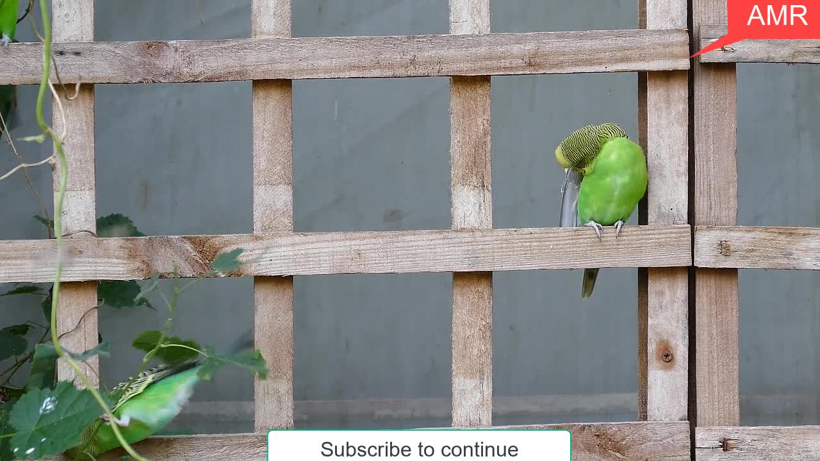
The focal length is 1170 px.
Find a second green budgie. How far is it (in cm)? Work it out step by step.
Position in the image: (599, 182)
Opposite edges: (588, 297), (606, 123)
Apparent size = √((606 − 588)² + (297 − 123)²) = 175 px
Real size ≈ 14.5 cm
Distance = focal length × real size ÷ apparent size = 1170 × 14.5 ÷ 175 = 96.9 cm
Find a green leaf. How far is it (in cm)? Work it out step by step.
Position in the image: (51, 420)
Opposite edges: (11, 444), (93, 396)
Apparent size = √((93 − 11)² + (444 − 396)²) = 95 px
Real size ≈ 7.0 cm
Distance = focal length × real size ÷ apparent size = 1170 × 7.0 ÷ 95 = 86.2 cm
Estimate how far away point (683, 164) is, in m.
0.953
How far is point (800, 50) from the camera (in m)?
0.938
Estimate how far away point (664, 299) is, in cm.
95.8
